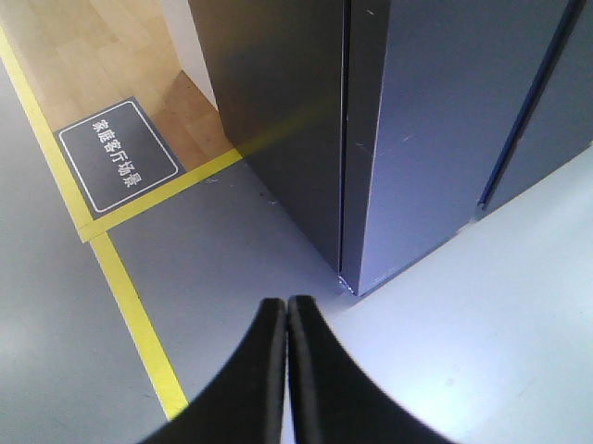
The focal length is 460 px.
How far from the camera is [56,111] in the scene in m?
1.46

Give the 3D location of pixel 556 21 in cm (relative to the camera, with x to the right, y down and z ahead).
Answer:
(39.2, -27.1, 65.9)

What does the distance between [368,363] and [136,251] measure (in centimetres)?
64.1

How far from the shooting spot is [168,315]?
108.7cm

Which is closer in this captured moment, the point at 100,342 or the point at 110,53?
the point at 100,342

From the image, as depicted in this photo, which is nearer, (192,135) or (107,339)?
(107,339)

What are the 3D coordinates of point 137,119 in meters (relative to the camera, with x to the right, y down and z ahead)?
(-0.466, -0.273, 1.415)

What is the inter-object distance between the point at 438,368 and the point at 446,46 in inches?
28.17

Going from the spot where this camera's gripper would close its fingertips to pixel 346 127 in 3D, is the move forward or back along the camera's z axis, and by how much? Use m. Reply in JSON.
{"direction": "forward", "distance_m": 0.545}

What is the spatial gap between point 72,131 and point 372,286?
1.03m

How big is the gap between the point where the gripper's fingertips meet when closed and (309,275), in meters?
1.01

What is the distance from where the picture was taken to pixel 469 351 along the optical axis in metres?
1.01

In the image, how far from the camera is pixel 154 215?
4.049ft

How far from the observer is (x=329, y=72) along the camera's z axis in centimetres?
60.7

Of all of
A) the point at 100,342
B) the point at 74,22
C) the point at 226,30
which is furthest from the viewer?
the point at 74,22

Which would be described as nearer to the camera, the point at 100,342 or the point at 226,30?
the point at 226,30

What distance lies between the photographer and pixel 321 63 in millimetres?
613

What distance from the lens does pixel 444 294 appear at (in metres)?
1.07

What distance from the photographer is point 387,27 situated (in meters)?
0.47

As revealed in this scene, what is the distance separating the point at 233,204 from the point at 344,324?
1.409 ft

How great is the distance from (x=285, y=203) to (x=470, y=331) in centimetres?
52.0

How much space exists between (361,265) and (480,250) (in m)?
0.39

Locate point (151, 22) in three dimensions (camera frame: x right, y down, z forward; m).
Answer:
(-0.489, -0.669, 1.638)

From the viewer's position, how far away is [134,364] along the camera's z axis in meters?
1.03

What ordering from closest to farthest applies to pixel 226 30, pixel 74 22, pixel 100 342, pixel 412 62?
1. pixel 412 62
2. pixel 226 30
3. pixel 100 342
4. pixel 74 22

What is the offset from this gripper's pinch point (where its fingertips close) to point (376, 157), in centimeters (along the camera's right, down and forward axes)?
(12.8, -10.0, 52.3)

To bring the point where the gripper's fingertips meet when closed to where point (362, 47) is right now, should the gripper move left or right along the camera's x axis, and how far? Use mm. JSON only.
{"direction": "right", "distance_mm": 87}
